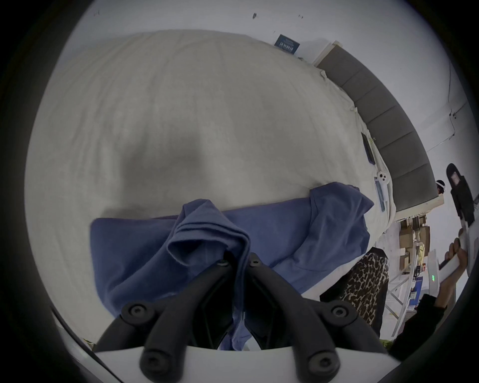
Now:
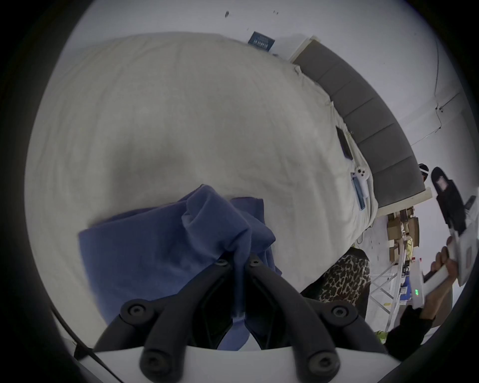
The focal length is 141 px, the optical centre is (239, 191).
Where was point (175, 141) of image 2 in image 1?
[242, 135]
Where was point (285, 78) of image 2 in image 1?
[315, 83]
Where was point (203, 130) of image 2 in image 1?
[265, 129]
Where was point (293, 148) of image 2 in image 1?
[332, 152]
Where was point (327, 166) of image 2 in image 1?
[357, 170]
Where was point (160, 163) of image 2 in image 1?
[232, 155]
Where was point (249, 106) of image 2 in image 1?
[295, 110]
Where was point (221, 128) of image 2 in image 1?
[279, 128]
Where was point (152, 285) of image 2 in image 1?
hidden
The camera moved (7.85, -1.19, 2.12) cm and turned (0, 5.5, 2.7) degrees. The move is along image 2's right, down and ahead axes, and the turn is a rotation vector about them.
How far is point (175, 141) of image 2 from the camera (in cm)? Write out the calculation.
Same point in image 1: (242, 135)
Lens distortion: too large to triangulate
Depth by eye ≈ 19.4 cm
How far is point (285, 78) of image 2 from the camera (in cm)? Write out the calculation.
Same point in image 1: (315, 83)
Lens distortion: too large to triangulate
Depth by eye ≈ 46.5 cm
